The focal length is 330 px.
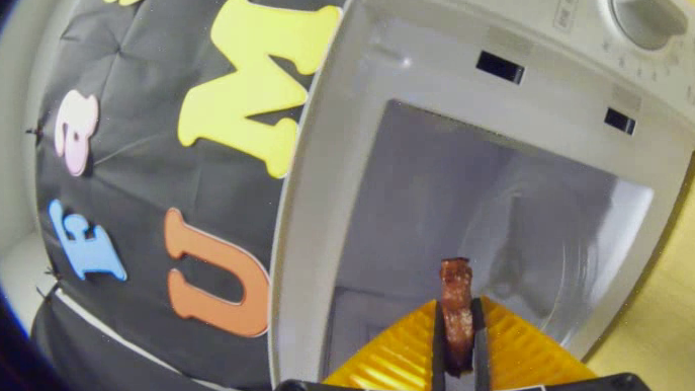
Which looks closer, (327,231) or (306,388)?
(306,388)

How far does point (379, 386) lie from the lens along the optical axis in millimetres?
82

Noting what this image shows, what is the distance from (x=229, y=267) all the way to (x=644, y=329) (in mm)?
711

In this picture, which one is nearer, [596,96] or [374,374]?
[374,374]

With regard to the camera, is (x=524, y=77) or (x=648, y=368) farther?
(x=648, y=368)

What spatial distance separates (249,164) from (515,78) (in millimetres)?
584

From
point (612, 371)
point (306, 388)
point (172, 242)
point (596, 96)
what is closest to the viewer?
point (306, 388)

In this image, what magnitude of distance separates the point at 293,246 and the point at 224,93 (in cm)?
59.8

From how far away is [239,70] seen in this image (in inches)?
23.69

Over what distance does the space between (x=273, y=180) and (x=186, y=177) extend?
213 millimetres

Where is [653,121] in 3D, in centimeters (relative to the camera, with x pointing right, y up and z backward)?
(16.2, 4.5, -11.4)

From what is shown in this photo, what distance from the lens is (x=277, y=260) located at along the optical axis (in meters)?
0.14

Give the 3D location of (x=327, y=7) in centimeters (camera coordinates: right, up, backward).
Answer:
(-6.7, 40.0, -53.4)

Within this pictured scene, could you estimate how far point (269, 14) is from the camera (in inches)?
22.14

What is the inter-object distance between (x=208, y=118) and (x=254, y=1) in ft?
0.95

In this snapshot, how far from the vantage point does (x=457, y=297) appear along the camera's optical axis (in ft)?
0.40

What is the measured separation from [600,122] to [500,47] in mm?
70

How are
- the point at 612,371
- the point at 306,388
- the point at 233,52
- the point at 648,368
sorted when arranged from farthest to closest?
the point at 233,52 → the point at 612,371 → the point at 648,368 → the point at 306,388

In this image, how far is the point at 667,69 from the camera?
86 millimetres

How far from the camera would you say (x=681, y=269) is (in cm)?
14.4

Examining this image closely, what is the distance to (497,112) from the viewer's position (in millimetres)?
120

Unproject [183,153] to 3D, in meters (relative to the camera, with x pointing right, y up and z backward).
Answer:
(-0.372, 0.092, -0.651)

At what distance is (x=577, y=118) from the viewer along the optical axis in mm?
120
